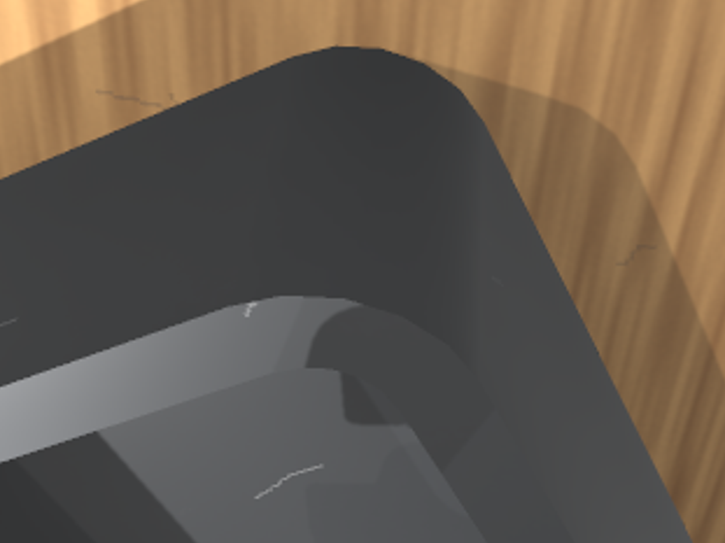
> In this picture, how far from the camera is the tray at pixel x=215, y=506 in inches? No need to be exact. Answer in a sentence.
Along the camera's viewing axis, the tray at pixel x=215, y=506 is 6 inches out.
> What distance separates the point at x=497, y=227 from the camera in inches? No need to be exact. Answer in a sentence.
The point at x=497, y=227 has a depth from the camera of 4 inches.
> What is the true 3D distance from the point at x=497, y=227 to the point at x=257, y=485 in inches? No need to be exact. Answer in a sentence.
Taking depth into account, the point at x=497, y=227 and the point at x=257, y=485 are 2 inches apart.
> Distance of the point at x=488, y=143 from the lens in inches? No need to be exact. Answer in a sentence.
Relative to the camera, the point at x=488, y=143 sits at a depth of 5 inches.
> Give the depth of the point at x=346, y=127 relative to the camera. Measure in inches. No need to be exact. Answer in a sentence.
The z-distance from the camera to the point at x=346, y=127 is 4 inches.
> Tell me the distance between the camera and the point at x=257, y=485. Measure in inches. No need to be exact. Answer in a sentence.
Along the camera's viewing axis, the point at x=257, y=485 is 6 inches out.
